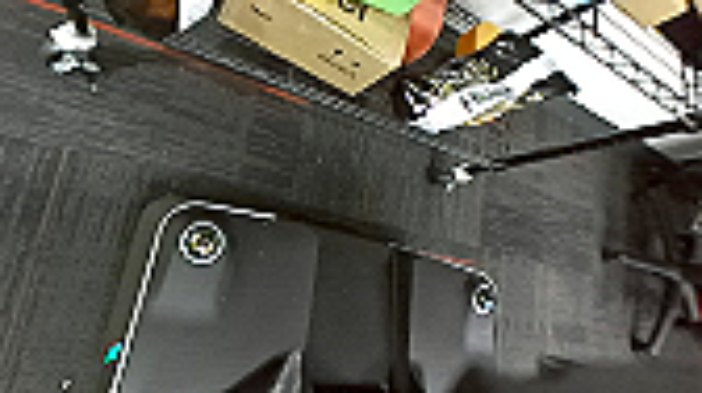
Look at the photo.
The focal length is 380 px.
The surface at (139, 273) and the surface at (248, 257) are 5 in apart.
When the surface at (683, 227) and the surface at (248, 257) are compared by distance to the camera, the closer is the surface at (248, 257).
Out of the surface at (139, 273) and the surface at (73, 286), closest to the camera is the surface at (139, 273).
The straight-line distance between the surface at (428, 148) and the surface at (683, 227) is 64 in.
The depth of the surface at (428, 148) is 42 in.
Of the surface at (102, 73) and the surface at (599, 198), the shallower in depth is the surface at (102, 73).
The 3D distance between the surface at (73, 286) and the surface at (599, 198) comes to 70 in.
